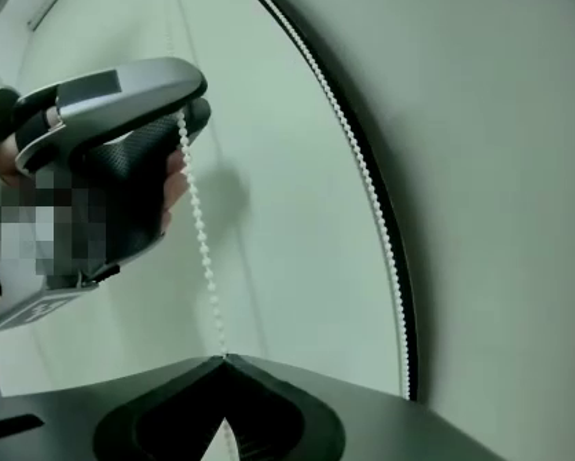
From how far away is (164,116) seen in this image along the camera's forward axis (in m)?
0.102

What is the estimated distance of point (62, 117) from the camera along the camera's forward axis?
60mm

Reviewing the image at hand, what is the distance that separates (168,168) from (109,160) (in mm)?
39

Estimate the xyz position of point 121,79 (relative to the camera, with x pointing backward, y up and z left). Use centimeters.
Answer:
(-7.8, 8.8, 8.2)

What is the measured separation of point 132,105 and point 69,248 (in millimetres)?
93

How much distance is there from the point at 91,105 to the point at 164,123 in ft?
0.152

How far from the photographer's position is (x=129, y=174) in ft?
0.353

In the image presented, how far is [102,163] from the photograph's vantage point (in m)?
0.093

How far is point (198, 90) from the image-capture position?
0.352ft

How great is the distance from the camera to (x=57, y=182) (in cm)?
7.4

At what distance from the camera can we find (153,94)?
91 millimetres

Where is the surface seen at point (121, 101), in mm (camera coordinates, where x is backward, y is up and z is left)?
(-80, 74, 83)

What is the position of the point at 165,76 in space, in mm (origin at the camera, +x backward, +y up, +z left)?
(-94, 93, 63)

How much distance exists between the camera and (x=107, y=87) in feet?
0.241

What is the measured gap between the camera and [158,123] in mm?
108
